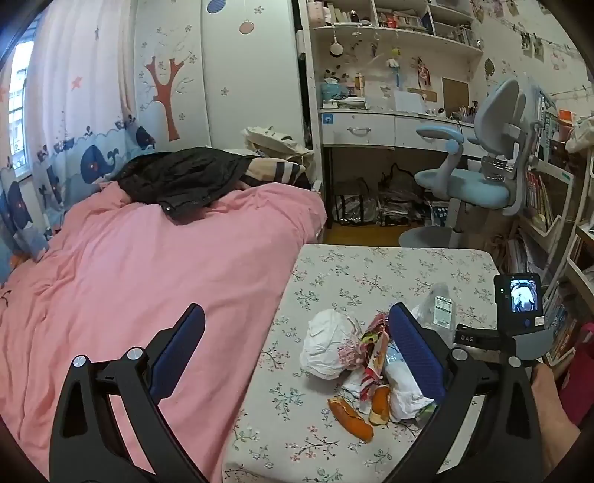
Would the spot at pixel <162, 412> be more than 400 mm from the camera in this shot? No
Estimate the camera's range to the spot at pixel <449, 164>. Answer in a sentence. In this image, the depth of the spot at pixel <449, 164> is roughly 592 mm.
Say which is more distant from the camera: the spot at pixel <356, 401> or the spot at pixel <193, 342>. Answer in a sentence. Comparing the spot at pixel <356, 401> with the spot at pixel <193, 342>, the object at greater depth is the spot at pixel <356, 401>.
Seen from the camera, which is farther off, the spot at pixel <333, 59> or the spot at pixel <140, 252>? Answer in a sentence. Between the spot at pixel <333, 59> and the spot at pixel <140, 252>, the object deeper in the scene is the spot at pixel <333, 59>.
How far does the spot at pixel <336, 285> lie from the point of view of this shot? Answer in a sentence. Seen from the camera, the spot at pixel <336, 285> lies at a depth of 439 mm.
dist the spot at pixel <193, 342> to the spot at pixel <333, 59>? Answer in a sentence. As the crow flies, the spot at pixel <193, 342> to the spot at pixel <333, 59> is 1869 mm.
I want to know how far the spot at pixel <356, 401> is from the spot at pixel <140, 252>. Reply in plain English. Straight-line distance, the spot at pixel <356, 401> to the spot at pixel <140, 252>: 521 mm.
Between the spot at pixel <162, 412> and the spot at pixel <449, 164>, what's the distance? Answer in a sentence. A string stretched from the spot at pixel <162, 412> to the spot at pixel <449, 164> would measure 904 mm.
